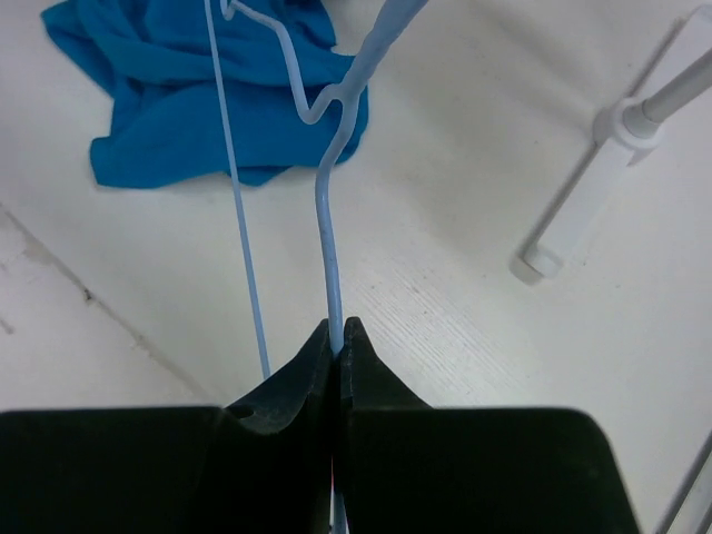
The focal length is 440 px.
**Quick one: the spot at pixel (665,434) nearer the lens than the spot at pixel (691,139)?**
Yes.

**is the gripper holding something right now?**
Yes, a thin light-blue plastic piece is pinched between the black jaws.

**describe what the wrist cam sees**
Black gripper jaws hold a light-blue plastic hanger over a whitish surface, with crumpled blue fabric at the top left and a white stand-like piece on the right.

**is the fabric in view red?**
No, it's blue.

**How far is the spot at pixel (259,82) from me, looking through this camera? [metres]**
0.340

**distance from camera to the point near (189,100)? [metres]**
0.328

